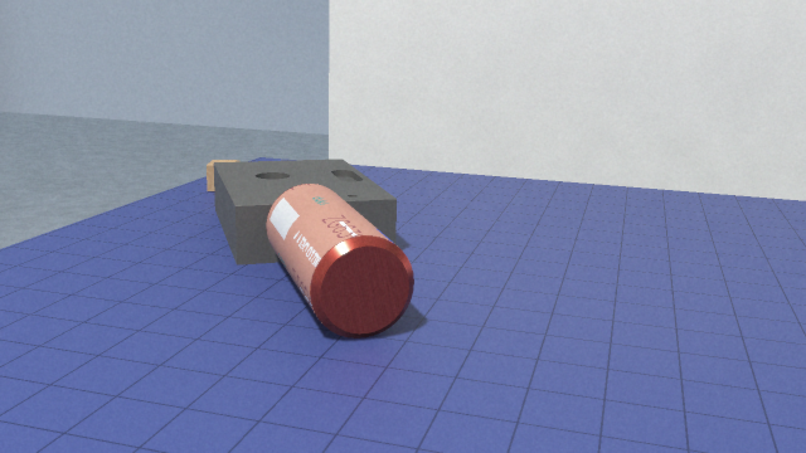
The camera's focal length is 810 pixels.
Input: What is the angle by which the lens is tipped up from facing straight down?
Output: 75°
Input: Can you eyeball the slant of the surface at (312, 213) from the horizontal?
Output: 26°
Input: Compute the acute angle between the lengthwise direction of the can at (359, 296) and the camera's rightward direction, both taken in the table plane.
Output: 71°
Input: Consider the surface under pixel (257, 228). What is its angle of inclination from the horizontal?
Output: 90°
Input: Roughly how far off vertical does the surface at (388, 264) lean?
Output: 0°
